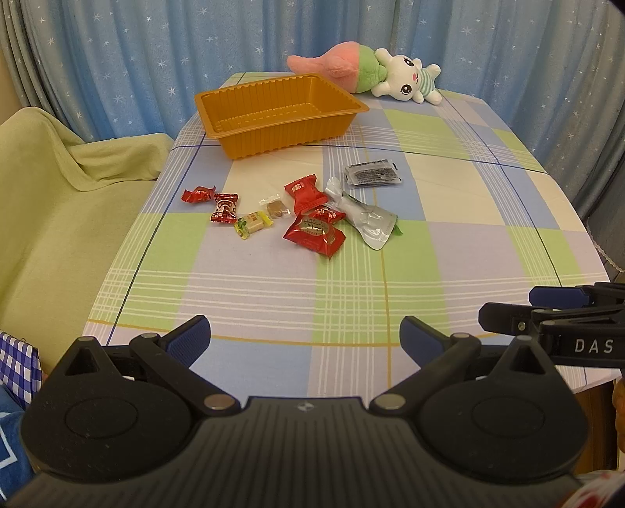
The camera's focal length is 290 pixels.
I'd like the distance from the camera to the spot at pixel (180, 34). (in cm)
69.3
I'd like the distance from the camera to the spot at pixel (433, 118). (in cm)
59.0
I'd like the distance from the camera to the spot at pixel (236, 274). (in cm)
32.7
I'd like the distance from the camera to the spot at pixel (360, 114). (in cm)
57.5
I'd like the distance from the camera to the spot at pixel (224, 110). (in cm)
53.5
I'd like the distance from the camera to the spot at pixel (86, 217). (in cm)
85.8
